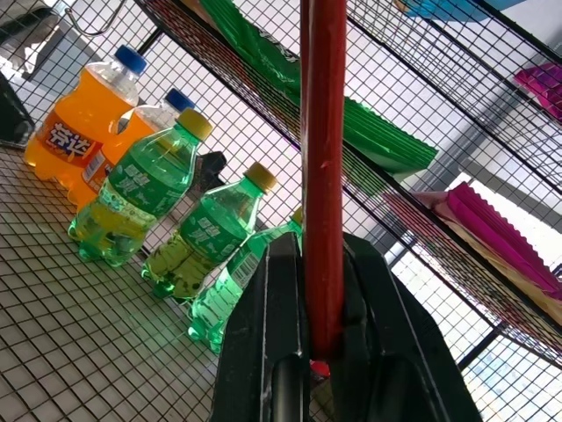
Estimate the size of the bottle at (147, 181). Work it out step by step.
True size ≈ 15.9 cm
Endpoints: (86, 257), (201, 115)
Size in the image = sqrt((201 - 86)^2 + (257 - 115)^2) = 183 px
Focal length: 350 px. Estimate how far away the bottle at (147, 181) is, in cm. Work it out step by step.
Distance = focal length * true size / size in the image = 350 * 15.9 / 183 = 30.4 cm
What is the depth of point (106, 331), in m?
0.25
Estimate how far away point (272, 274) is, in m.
0.07
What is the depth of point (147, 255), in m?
0.36
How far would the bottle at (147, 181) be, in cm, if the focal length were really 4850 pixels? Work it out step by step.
Distance = focal length * true size / size in the image = 4850 * 15.9 / 183 = 421.4 cm
